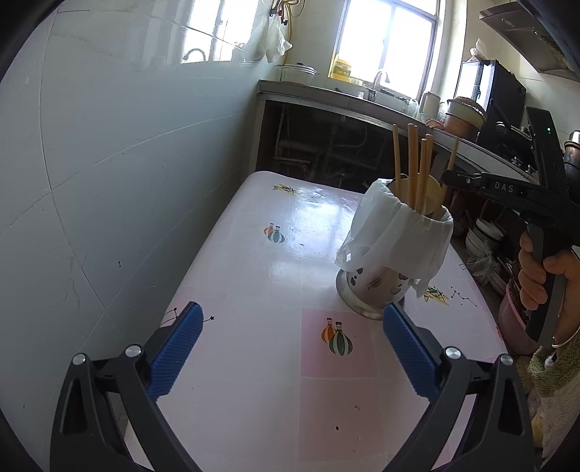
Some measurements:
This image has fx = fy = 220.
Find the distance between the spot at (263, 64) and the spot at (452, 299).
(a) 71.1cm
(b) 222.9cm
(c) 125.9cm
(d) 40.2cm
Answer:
(c) 125.9cm
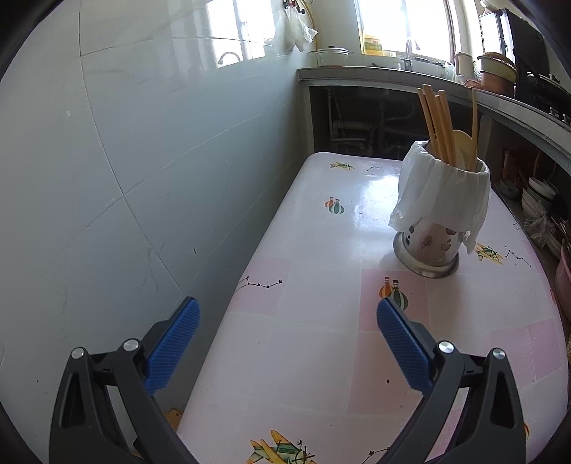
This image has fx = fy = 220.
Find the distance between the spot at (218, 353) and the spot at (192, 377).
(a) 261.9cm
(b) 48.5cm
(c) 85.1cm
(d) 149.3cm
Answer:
(b) 48.5cm
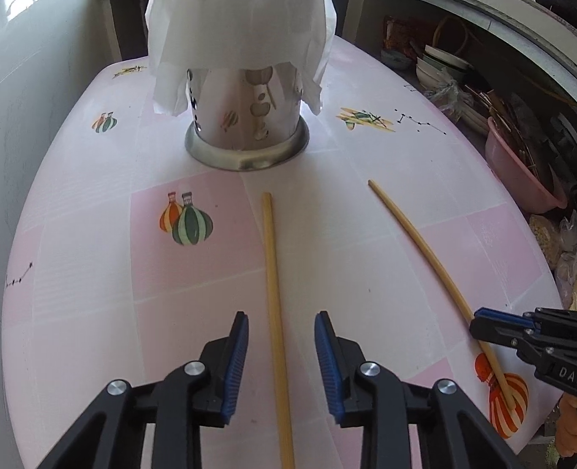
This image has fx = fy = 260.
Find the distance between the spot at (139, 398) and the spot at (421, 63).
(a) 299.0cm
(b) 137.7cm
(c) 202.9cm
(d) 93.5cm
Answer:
(d) 93.5cm
